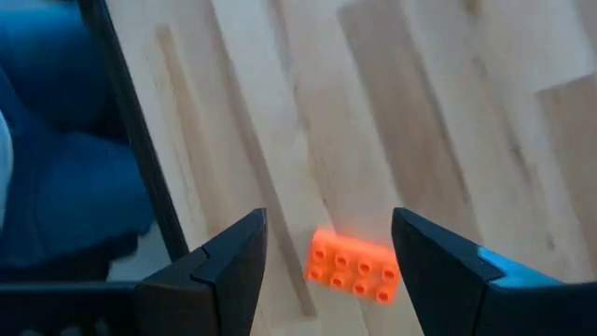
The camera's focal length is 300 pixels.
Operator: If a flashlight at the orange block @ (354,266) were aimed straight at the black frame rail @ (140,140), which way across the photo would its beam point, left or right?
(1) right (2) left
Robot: 2
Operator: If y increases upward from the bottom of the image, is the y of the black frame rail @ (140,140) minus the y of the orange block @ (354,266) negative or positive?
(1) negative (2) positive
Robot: 2
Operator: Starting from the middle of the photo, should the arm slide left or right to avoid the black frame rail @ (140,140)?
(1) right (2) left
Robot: 1
